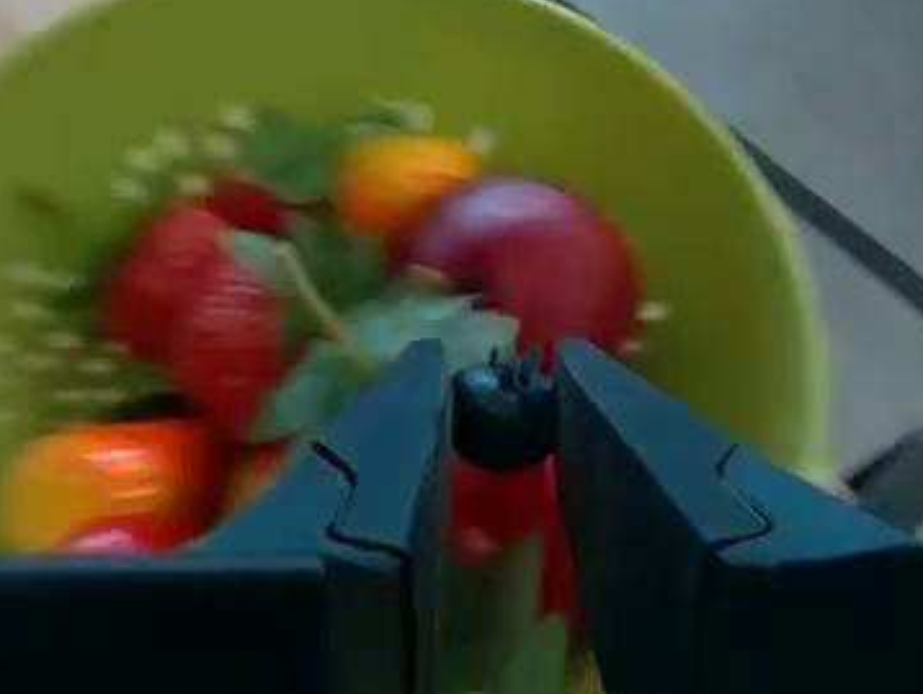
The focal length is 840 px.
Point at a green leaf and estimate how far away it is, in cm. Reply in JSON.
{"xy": [290, 148], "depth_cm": 18.2}
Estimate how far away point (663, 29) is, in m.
1.831
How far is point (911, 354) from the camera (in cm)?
141.1
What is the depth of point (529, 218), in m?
0.144
